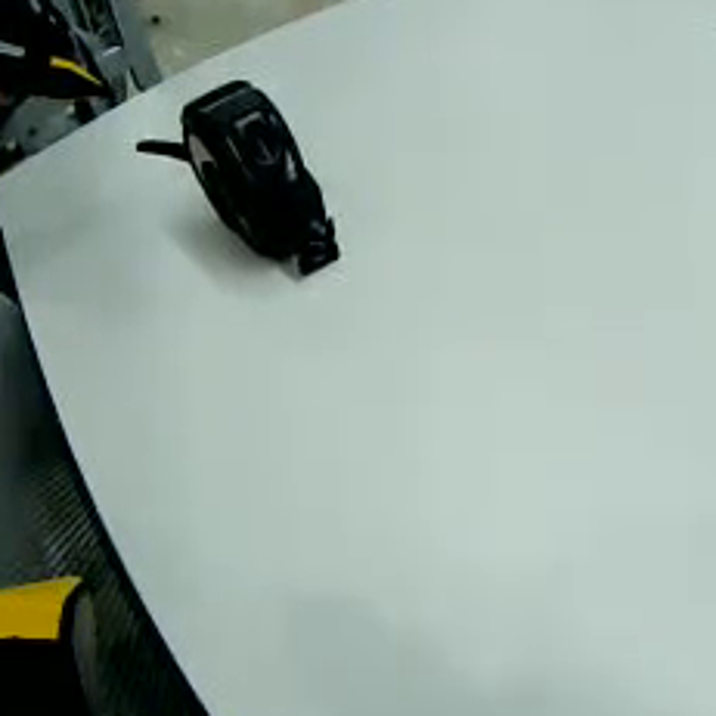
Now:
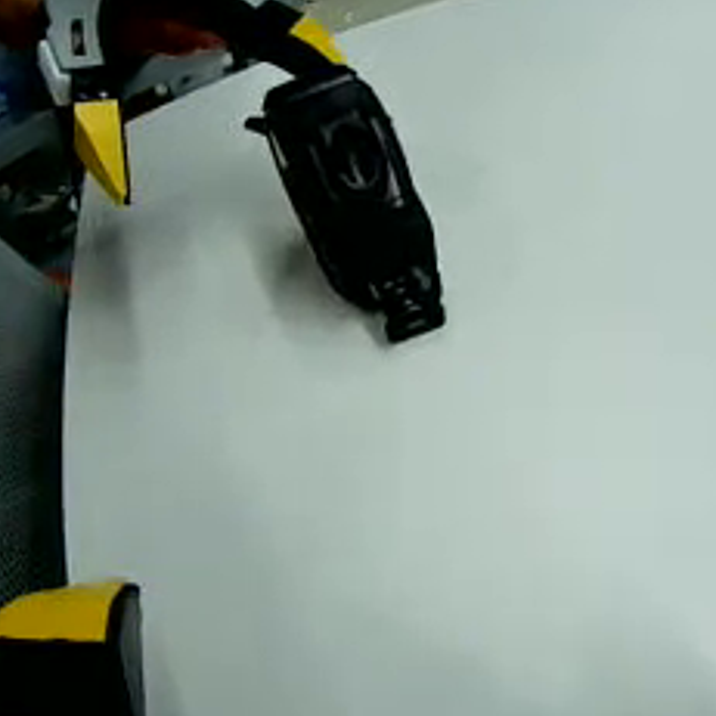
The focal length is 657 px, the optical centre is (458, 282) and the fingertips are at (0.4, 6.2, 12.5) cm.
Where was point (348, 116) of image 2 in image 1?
[253, 115]
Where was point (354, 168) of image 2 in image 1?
[264, 151]
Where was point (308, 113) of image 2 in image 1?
[221, 116]
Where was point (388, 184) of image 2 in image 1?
[286, 162]
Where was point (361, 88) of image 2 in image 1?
[256, 95]
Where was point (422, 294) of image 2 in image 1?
[321, 238]
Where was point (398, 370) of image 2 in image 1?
[311, 302]
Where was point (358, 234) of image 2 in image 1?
[266, 203]
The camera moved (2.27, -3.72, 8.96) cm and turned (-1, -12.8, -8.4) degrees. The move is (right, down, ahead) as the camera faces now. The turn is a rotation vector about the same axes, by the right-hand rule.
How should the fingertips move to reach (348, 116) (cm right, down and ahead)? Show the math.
Same point in image 1: (253, 115)
Lens distortion: too large to triangulate
Depth ≈ 24.1 cm
Right of the camera ≈ -4.2 cm
Down from the camera ≈ -6.3 cm
From the fingertips = (right, down, depth) - fingertips = (-4.2, -6.3, 24.1) - (0.4, 6.2, 12.5) = (-4.6, -12.5, 11.6) cm
Between the fingers? no
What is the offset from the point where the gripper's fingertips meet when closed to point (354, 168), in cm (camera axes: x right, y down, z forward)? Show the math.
Same point in image 1: (264, 151)
Lens distortion: too large to triangulate
Depth ≈ 24.0 cm
Right of the camera = (x - centre x) × depth / focal length = (354 - 458) × 24.0 / 657 = -3.8 cm
Down from the camera = (y - centre y) × depth / focal length = (168 - 282) × 24.0 / 657 = -4.2 cm
From the fingertips = (right, down, depth) - fingertips = (-3.8, -4.2, 24.0) - (0.4, 6.2, 12.5) = (-4.2, -10.4, 11.5) cm
Between the fingers? no
